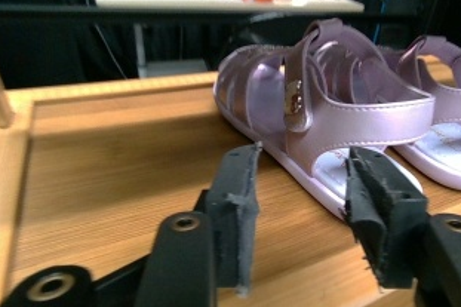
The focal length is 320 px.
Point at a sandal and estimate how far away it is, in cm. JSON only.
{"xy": [322, 131], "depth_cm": 14.6}
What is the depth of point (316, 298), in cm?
12.2
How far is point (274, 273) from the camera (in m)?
0.130
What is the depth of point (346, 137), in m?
0.140
